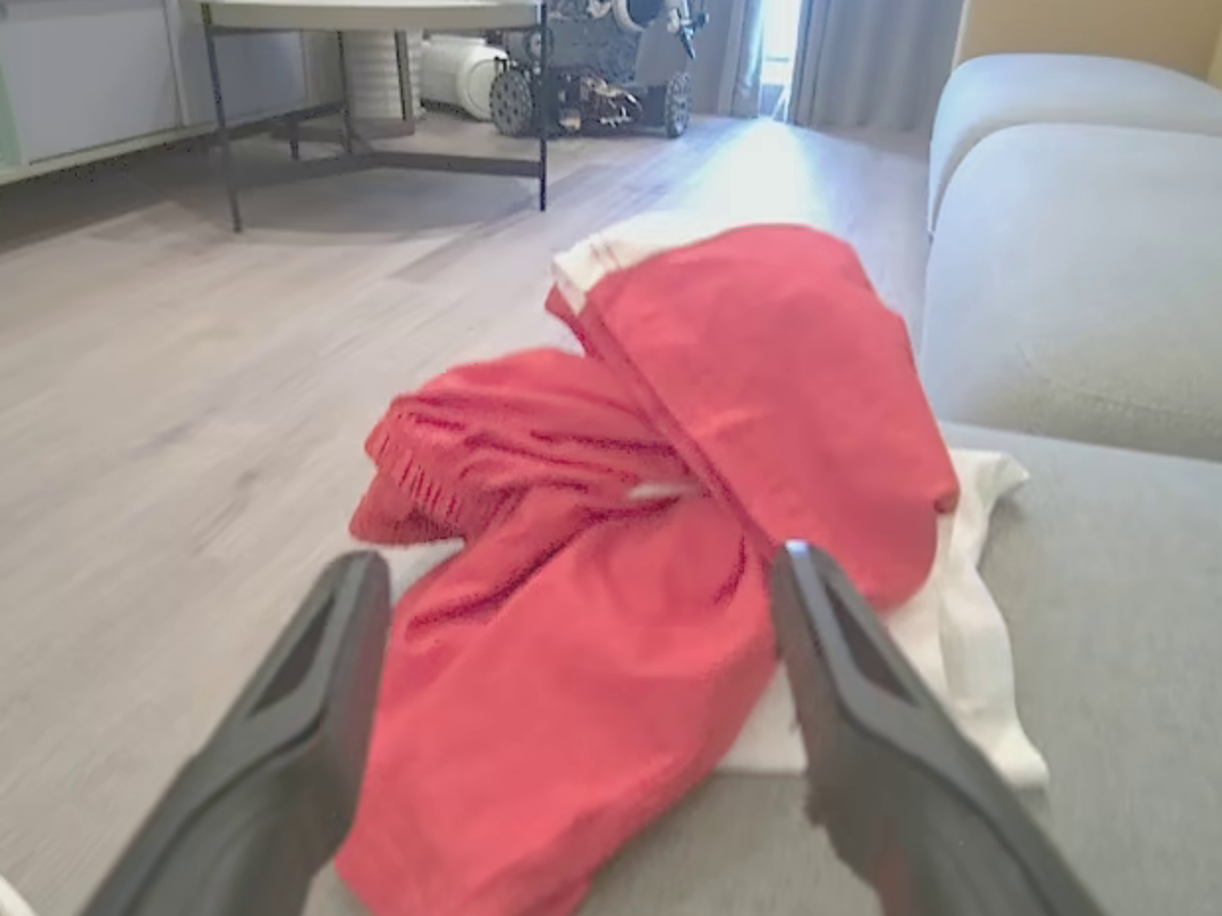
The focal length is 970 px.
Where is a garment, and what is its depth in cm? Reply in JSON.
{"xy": [577, 676], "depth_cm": 26.2}
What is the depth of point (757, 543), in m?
0.283
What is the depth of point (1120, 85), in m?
1.901
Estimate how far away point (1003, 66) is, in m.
2.253
